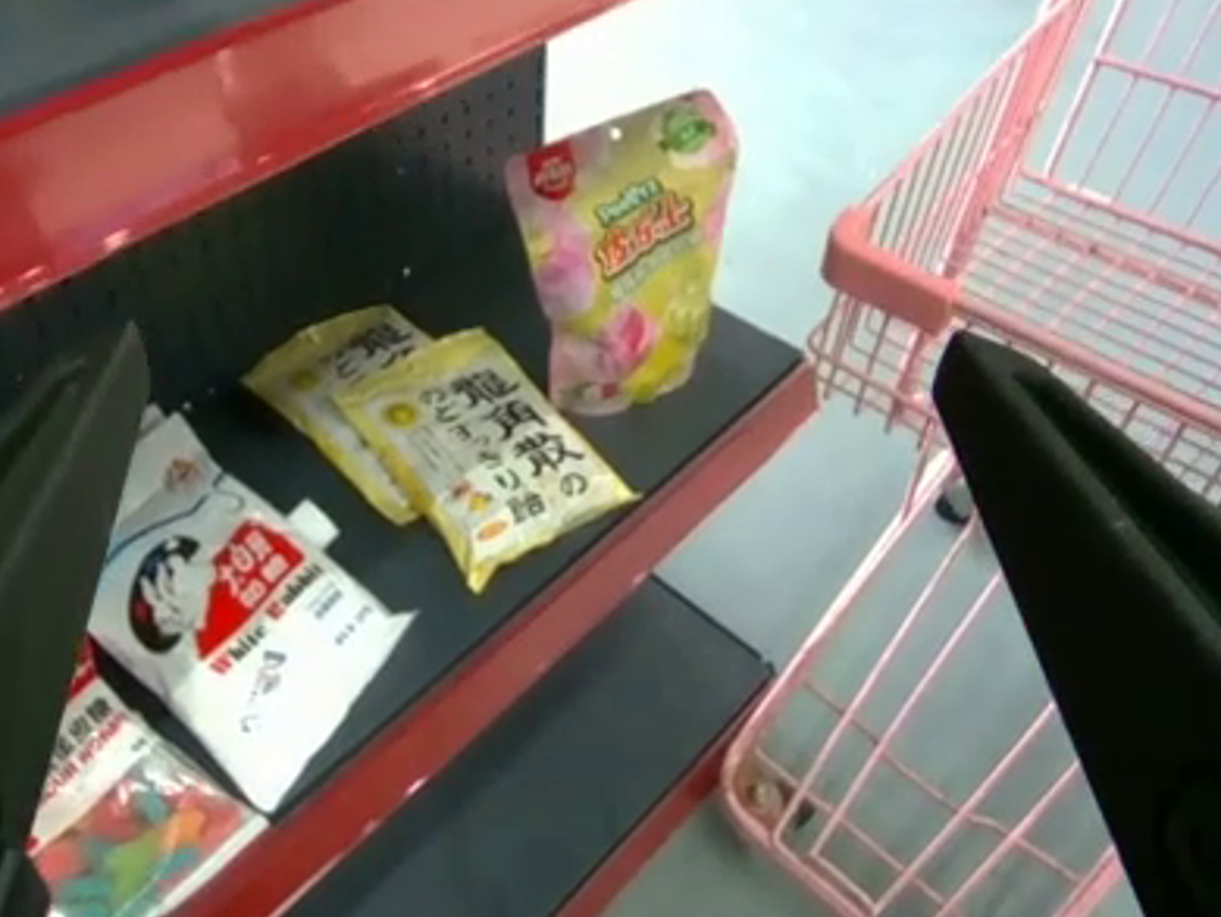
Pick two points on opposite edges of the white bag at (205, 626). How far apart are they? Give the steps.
Actual size: about 11.5 cm
Opposite edges: (152, 688), (289, 529)
Size in pixels = sqrt((289 - 152)^2 + (688 - 529)^2) = 210 px
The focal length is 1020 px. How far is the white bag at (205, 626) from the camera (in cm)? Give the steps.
Depth = focal length * actual size / size in pixels = 1020 * 11.5 / 210 = 55.9 cm
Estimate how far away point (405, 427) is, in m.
0.685
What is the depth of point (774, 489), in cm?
124.8
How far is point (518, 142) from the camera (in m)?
0.848
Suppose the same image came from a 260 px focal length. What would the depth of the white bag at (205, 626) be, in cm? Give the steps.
Depth = focal length * actual size / size in pixels = 260 * 11.5 / 210 = 14.2 cm
